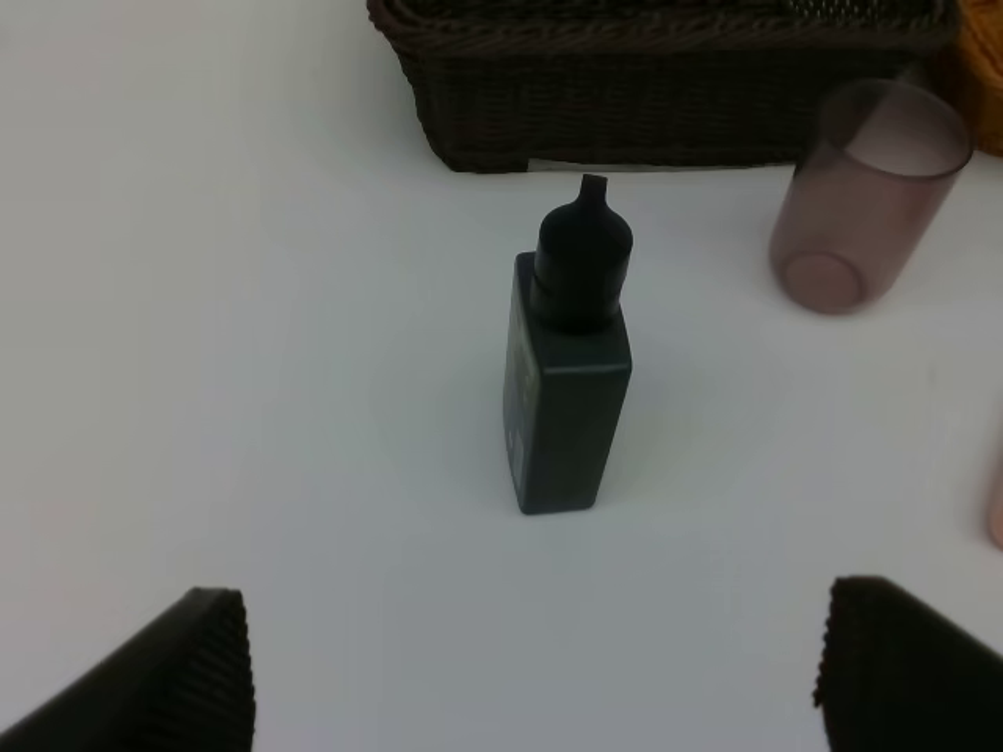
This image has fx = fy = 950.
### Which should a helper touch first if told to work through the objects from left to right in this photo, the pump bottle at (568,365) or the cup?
the pump bottle

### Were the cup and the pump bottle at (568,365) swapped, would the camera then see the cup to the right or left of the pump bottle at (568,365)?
left

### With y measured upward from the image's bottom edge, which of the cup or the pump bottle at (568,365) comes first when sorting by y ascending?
the pump bottle

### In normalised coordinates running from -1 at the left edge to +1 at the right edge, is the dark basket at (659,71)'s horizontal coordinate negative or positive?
positive

